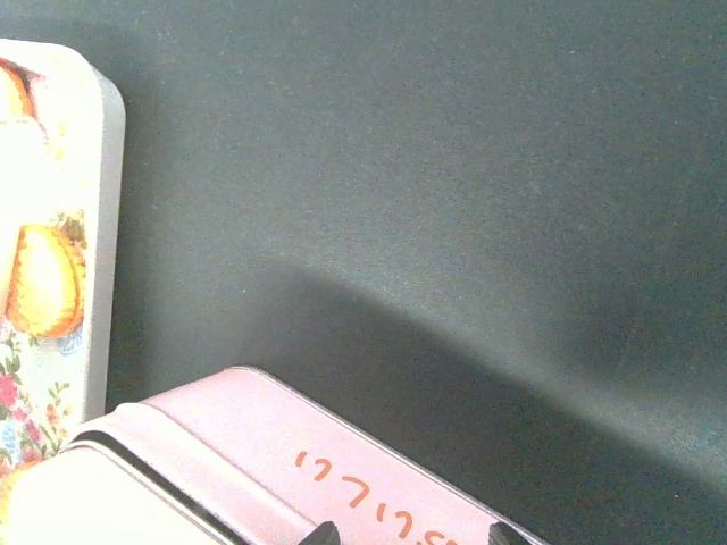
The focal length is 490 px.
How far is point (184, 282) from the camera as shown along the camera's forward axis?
19.4 centimetres

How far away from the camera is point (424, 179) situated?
146 millimetres

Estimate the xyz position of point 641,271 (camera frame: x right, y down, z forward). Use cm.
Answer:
(7.1, 0.0, 12.1)

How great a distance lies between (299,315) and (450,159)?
0.073 metres

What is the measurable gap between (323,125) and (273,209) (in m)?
0.034

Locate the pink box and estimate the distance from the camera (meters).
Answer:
(258, 437), 0.136 meters

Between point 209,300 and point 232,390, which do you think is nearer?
point 232,390

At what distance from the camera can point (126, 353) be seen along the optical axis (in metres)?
0.213

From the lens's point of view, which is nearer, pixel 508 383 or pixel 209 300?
pixel 508 383

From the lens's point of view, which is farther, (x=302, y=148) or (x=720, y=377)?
(x=302, y=148)

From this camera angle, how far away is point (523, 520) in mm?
141

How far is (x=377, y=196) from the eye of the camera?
0.503 ft

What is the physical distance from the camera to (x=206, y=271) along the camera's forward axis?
0.189 metres

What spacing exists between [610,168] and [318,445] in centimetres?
10.9

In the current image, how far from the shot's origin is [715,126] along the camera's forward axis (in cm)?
11.0

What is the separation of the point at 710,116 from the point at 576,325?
0.061 m

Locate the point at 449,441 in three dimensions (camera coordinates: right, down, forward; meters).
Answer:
(0.027, 0.052, 0.150)

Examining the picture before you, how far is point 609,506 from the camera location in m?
0.129
